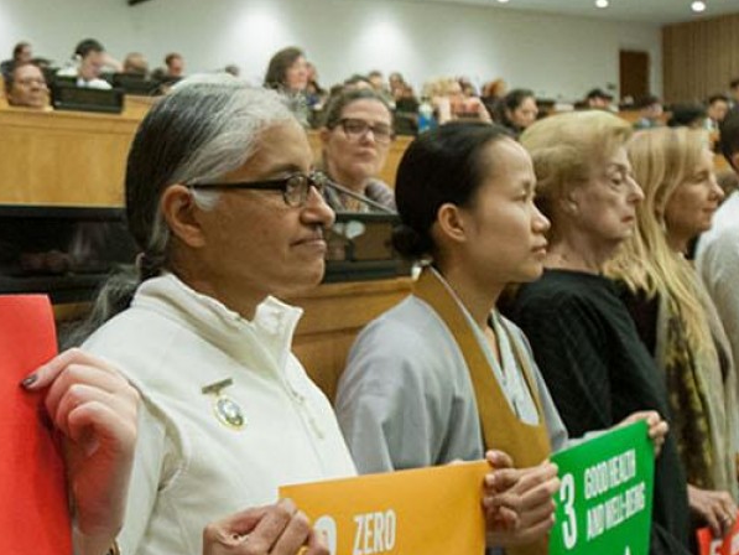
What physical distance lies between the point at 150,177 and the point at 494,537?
2.45 feet

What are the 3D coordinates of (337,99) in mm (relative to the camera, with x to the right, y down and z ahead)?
(-122, -672, 4642)

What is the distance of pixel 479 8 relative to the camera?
2164cm

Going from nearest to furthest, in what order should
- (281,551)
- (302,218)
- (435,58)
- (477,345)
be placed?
(281,551), (302,218), (477,345), (435,58)

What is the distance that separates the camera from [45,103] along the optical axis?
273 inches

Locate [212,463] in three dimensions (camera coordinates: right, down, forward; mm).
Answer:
(-183, 217, 1424)

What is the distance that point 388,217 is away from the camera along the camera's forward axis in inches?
115

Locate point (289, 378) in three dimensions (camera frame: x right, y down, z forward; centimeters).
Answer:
(-11, 14, 168)

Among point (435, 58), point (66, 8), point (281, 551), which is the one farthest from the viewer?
point (435, 58)

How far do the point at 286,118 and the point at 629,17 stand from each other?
22212 millimetres

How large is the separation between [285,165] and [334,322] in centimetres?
90

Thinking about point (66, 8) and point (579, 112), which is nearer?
point (579, 112)

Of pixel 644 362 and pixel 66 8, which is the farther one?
pixel 66 8

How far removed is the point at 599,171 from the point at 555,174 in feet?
0.31

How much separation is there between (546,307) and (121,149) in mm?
3799

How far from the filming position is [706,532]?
272 cm

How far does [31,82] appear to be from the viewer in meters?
6.74

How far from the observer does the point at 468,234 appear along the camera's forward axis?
2.28m

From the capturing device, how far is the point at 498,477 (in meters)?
1.82

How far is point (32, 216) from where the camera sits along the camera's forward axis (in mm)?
2148

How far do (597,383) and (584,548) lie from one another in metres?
0.44

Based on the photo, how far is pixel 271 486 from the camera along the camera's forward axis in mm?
1471

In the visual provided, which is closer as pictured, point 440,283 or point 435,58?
point 440,283
